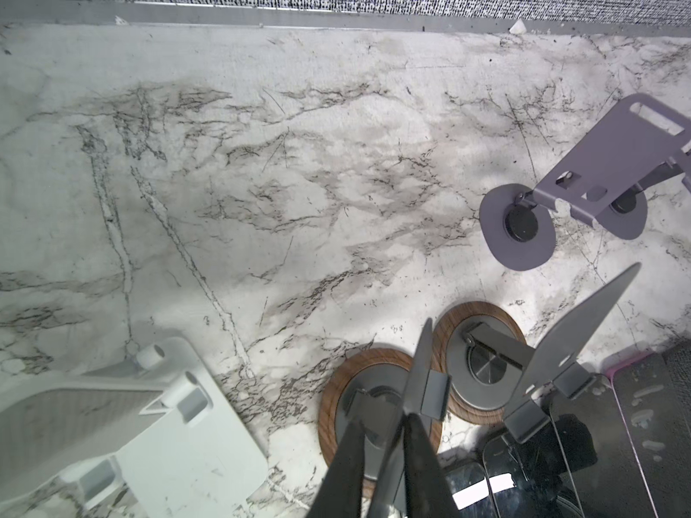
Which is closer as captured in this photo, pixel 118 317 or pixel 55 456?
pixel 55 456

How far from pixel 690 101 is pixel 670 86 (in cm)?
3.6

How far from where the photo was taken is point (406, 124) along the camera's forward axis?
10.88 inches

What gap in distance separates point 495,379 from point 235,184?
25.5cm

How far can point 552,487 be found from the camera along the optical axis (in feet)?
0.689

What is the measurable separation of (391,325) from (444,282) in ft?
0.200

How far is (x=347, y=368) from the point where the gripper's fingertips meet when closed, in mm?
132

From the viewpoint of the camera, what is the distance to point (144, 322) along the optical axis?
216 mm

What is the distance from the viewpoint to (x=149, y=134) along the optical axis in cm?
24.6

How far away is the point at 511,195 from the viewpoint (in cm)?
27.3

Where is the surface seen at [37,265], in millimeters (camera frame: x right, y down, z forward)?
(-198, 5, 218)

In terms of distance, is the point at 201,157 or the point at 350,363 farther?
the point at 201,157

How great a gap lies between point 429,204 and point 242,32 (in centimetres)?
21.9

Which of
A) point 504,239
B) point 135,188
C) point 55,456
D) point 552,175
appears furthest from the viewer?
point 504,239

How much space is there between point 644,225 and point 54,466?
486mm

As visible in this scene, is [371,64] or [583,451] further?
[371,64]

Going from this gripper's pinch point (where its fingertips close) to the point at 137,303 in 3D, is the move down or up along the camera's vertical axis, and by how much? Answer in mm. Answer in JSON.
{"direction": "up", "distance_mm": 24}

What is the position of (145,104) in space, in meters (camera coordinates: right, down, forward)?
(-0.152, -0.112, 0.251)

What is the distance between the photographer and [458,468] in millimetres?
208

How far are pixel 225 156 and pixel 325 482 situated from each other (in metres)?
0.239

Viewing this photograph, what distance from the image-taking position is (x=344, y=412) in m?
0.206

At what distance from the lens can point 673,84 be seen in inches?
13.52

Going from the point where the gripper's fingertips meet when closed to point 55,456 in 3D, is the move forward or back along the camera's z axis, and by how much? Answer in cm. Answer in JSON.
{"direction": "forward", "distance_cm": 2.5}

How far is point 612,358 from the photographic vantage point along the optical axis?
9.81 inches

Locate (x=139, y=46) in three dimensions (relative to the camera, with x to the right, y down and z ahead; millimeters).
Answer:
(-162, -159, 261)

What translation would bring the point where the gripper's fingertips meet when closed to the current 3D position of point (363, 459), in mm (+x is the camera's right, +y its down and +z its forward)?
(-7, -4, -17)

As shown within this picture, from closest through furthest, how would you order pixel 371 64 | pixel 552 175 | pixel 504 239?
pixel 552 175
pixel 504 239
pixel 371 64
